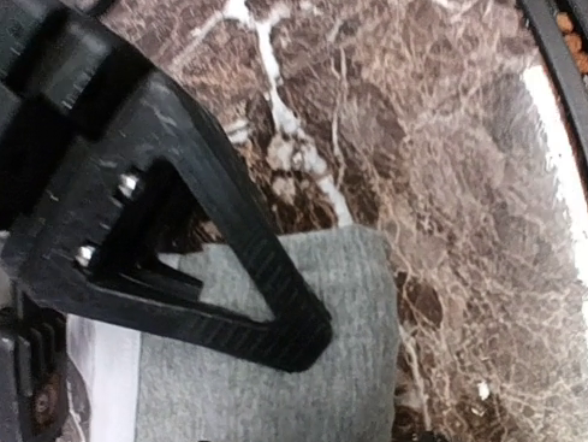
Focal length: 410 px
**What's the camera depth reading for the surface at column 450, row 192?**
11.9cm

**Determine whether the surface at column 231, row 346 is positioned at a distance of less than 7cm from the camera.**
No

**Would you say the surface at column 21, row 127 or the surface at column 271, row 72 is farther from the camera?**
The surface at column 271, row 72

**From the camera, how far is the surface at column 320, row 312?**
10.5cm

